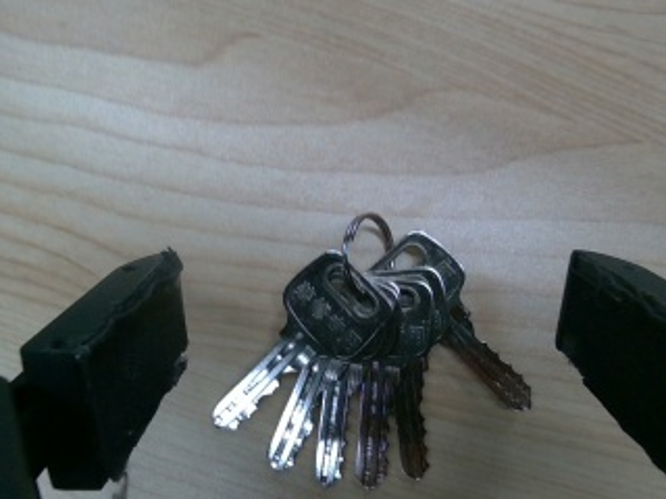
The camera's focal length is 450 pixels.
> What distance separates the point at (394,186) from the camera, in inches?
4.7 inches
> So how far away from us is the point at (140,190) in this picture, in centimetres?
11.6 centimetres
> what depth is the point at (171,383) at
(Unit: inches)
3.4 inches
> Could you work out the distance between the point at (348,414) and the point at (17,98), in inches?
4.6 inches
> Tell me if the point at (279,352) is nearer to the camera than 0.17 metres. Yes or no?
yes
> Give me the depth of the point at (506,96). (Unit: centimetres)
12.2 centimetres
